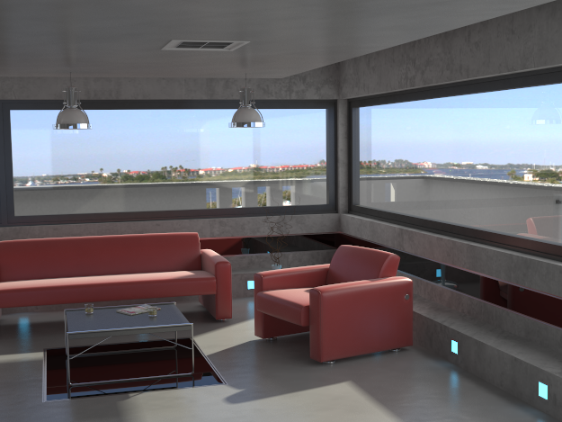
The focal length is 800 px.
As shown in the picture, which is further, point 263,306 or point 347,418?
point 263,306

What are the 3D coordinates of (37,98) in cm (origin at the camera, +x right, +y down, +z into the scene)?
(-287, -132, 934)

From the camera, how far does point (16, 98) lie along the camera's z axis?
9270 millimetres

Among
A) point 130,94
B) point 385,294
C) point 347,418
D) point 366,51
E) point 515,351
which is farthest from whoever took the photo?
point 130,94

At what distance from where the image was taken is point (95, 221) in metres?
9.71

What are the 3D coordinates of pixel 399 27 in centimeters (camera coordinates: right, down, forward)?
(76, -118, 516)

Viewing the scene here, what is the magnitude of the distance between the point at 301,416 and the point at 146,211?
16.0ft

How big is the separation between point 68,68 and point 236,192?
10.7ft

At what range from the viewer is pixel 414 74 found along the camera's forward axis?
326 inches

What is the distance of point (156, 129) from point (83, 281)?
2.52 metres

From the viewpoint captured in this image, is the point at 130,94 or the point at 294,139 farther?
the point at 294,139

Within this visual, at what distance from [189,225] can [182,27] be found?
5.19 meters

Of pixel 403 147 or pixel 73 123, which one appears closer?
pixel 73 123

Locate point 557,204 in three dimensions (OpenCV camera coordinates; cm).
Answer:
(219, -5, 635)

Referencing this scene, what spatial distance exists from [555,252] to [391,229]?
9.19ft

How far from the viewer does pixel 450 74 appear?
297 inches

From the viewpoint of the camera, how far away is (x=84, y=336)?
632cm

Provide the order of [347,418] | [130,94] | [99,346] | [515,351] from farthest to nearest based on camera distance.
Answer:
[130,94] → [99,346] → [515,351] → [347,418]

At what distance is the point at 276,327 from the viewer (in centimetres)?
771

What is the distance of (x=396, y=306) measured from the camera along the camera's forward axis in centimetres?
717

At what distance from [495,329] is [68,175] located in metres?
5.43

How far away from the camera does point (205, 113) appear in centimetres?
1007

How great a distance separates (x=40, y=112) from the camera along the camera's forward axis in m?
9.51
